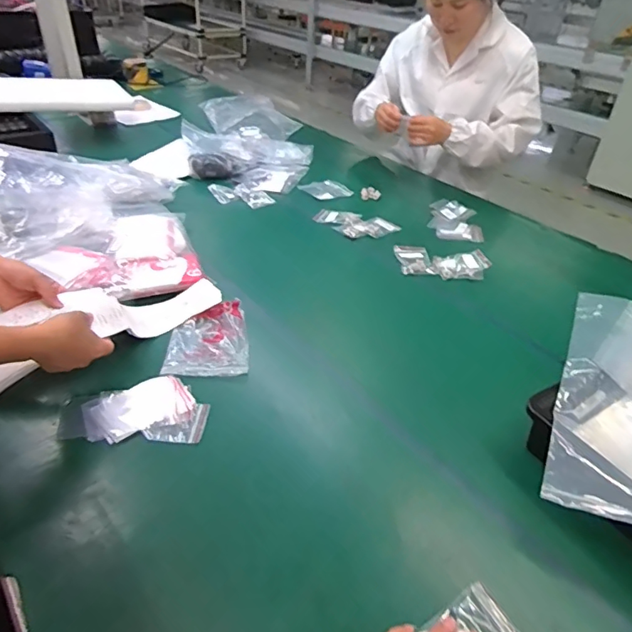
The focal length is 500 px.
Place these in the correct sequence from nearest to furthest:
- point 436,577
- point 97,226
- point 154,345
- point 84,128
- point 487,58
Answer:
1. point 436,577
2. point 154,345
3. point 97,226
4. point 487,58
5. point 84,128

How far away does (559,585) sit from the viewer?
1.809 ft

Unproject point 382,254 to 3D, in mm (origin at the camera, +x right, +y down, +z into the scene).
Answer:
(143, -133, 1079)

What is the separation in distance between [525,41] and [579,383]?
1.049 metres

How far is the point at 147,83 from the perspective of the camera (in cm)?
218.8

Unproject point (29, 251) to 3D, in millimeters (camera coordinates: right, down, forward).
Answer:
(-575, -130, 1003)

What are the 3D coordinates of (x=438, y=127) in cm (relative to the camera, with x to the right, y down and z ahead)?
(32.1, -49.4, 131.0)

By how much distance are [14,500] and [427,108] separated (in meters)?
1.394

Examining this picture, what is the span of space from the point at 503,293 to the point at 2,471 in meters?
0.867

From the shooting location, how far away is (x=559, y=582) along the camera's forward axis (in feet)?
1.818

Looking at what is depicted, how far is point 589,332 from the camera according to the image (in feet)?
2.423

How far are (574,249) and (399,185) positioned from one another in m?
0.519

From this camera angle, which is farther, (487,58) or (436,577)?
(487,58)

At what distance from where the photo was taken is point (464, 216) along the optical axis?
127.3cm

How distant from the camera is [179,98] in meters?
2.582

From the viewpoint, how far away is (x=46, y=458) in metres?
0.617

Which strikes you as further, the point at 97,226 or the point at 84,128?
the point at 84,128

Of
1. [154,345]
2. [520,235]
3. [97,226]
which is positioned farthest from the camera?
[520,235]

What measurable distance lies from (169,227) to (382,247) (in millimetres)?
451

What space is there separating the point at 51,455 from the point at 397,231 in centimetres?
83.5

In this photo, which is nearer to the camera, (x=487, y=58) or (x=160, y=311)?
(x=160, y=311)

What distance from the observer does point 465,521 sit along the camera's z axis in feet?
1.983

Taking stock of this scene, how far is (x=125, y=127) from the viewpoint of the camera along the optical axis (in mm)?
1775
